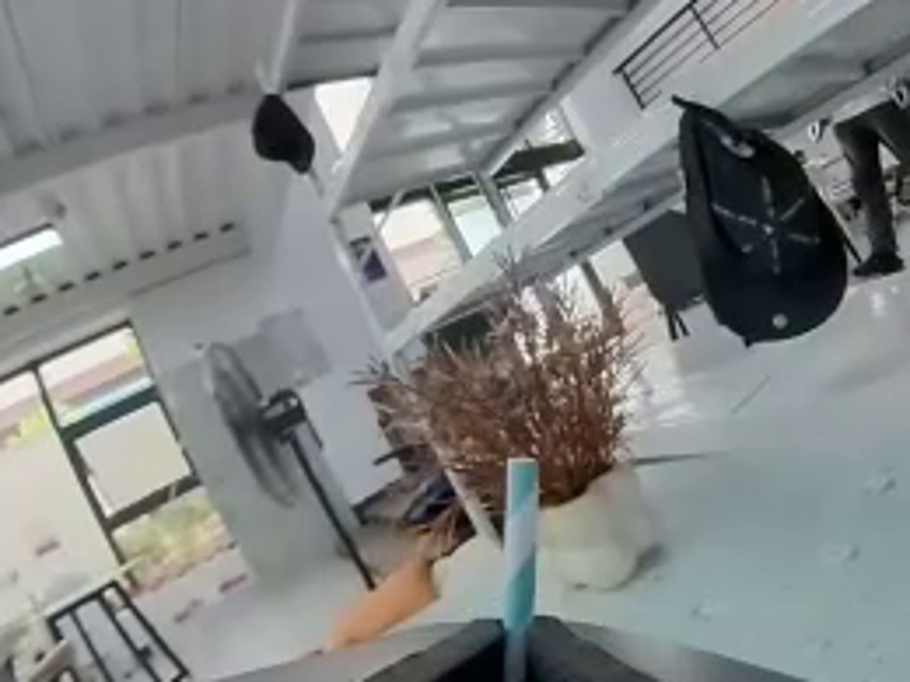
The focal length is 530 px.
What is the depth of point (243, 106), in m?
2.637
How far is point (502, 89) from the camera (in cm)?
122.5
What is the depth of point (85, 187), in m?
2.544
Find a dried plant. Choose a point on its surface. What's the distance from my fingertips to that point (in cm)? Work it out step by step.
Where the fingertips would meet: at (474, 613), depth: about 10.7 cm
Dried plant: at (540, 393), depth: about 37.5 cm
Forward = object depth - fingertip depth = 37.5 - 10.7 = 26.8 cm
Right of the fingertips: about 3.1 cm
Down from the fingertips: about -3.3 cm
Total distance = sqrt(forward^2 + right^2 + down^2) = sqrt(26.8^2 + 3.1^2 + (-3.3)^2) = 27.2 cm
